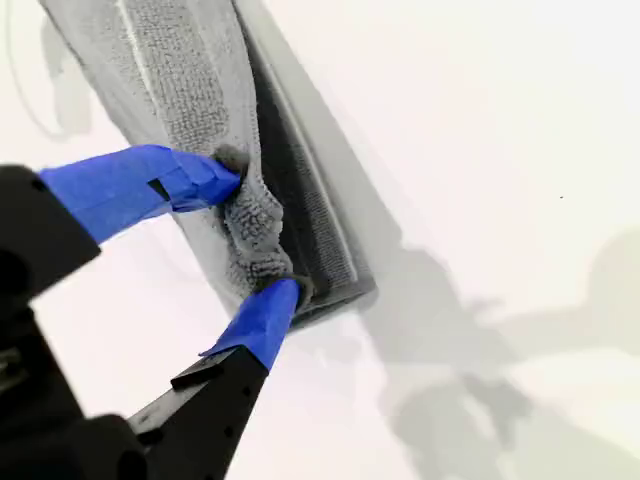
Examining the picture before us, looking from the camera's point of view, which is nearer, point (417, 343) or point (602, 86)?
point (602, 86)

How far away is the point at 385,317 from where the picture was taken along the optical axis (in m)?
0.208

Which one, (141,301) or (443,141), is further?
(141,301)

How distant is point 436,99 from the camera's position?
0.554 ft

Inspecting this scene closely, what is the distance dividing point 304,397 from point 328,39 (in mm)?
178

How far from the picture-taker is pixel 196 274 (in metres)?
0.260

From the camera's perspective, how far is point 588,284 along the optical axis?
0.541ft

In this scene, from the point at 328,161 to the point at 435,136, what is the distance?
4.8cm

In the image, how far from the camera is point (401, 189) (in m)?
0.186

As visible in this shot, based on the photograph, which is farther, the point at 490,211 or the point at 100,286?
the point at 100,286

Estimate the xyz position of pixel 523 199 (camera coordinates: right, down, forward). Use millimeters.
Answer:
(74, -15, 168)

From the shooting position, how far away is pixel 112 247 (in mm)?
294

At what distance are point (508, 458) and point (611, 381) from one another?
2.27 inches

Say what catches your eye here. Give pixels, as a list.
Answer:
- towel [171,60]

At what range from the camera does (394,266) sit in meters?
0.198

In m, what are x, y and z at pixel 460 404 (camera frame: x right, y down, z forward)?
(0.061, 0.073, 0.201)

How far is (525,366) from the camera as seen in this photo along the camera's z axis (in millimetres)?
184

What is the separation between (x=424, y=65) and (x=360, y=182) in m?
0.052
